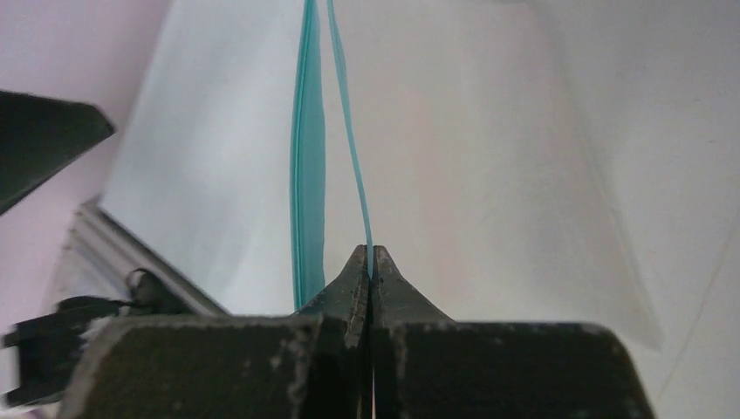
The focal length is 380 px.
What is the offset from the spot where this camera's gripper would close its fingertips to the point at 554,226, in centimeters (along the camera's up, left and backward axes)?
(0.6, -13.4, -12.5)

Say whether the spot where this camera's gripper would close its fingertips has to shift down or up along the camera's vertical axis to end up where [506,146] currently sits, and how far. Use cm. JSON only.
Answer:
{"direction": "up", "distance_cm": 6.9}

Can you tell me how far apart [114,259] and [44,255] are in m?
0.151

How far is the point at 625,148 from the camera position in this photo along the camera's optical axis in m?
0.259

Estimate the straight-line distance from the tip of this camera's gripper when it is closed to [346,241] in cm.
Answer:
20.7

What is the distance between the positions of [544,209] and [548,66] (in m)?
0.111

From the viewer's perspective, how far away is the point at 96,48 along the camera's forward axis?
1.698 ft

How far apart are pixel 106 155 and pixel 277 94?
1.126ft

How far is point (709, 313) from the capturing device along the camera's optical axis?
22.9 centimetres

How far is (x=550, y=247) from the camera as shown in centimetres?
27.4

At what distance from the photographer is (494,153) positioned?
0.301 m

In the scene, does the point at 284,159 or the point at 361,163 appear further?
the point at 284,159

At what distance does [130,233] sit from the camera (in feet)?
1.706

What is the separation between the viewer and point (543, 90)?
289 mm

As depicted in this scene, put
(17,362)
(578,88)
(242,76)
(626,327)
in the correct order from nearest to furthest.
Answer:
(626,327), (578,88), (17,362), (242,76)

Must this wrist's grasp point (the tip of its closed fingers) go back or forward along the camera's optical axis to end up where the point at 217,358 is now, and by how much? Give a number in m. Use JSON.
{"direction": "back", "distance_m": 0.117}

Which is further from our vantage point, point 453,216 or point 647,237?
point 453,216

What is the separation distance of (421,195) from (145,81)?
0.465 m

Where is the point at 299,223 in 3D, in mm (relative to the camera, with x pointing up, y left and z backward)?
(-13, 76, -390)

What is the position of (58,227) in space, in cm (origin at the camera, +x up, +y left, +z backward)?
(-2.5, 48.3, -56.9)

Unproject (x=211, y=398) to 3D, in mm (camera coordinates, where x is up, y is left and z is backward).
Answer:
(-15, 13, -31)

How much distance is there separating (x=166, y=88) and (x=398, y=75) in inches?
13.90

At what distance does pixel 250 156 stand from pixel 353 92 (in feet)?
0.472

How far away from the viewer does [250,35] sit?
0.449 metres

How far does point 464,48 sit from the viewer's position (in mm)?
323

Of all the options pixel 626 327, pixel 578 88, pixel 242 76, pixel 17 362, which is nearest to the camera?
pixel 626 327

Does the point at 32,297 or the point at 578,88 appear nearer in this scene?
the point at 578,88
